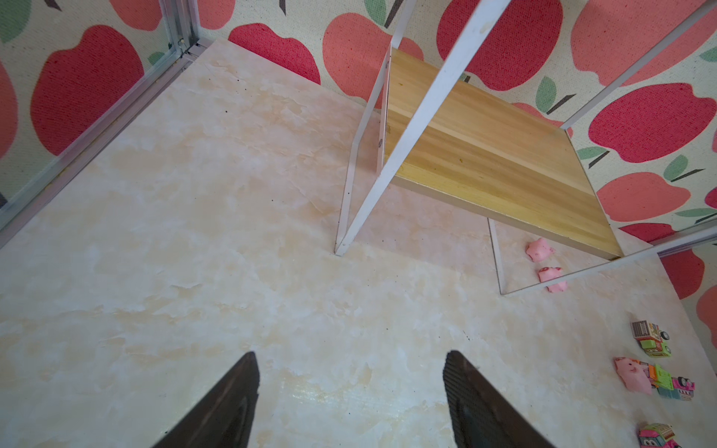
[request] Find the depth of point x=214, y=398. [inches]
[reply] Maybe 2.8 in.
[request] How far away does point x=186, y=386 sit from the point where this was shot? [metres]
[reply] About 0.232 m.
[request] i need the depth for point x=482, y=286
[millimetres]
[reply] About 403 mm.
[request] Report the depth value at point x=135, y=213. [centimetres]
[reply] The camera is 28.2 cm from point x=135, y=213.
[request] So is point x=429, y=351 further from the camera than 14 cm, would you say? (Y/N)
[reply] Y
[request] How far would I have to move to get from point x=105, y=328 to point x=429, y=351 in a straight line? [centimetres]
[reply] That's roughly 34.6 cm.
